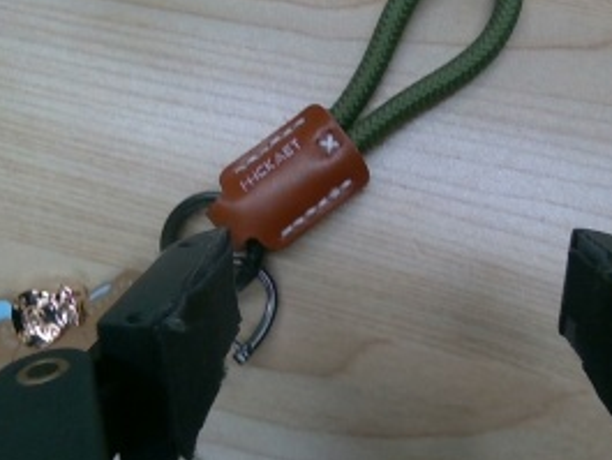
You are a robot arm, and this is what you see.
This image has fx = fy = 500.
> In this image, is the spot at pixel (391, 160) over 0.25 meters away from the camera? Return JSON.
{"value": false}
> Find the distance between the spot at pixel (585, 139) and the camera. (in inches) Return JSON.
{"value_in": 5.0}
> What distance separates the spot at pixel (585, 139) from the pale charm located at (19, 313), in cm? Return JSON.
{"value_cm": 15.5}
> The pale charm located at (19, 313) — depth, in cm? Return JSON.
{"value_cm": 13.7}
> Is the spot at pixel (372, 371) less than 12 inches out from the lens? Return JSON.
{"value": true}
